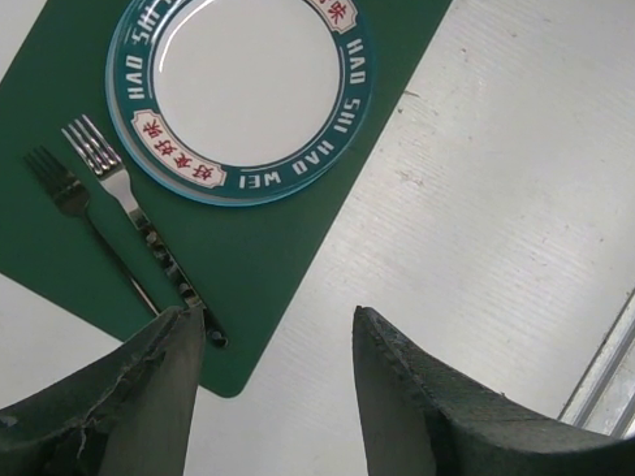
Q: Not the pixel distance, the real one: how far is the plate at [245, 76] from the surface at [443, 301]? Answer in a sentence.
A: The distance of the plate at [245, 76] from the surface at [443, 301] is about 23.7 centimeters.
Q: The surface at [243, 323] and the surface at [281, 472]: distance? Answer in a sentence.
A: The vector from the surface at [243, 323] to the surface at [281, 472] has a length of 12.2 centimeters.
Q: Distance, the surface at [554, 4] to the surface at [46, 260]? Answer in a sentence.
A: The surface at [554, 4] and the surface at [46, 260] sit about 45.8 centimeters from each other.
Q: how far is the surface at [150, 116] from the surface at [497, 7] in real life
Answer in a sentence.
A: The real-world distance between the surface at [497, 7] and the surface at [150, 116] is approximately 29.2 centimeters.
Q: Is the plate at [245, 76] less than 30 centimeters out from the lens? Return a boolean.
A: false
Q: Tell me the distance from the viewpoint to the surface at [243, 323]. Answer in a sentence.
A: The estimated depth of the surface at [243, 323] from the camera is 44.3 centimeters.
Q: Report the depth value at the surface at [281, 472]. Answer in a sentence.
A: By my estimate, the surface at [281, 472] is 44.2 centimeters from the camera.
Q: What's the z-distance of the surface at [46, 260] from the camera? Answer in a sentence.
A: From where the picture was taken, the surface at [46, 260] is about 43.6 centimeters away.
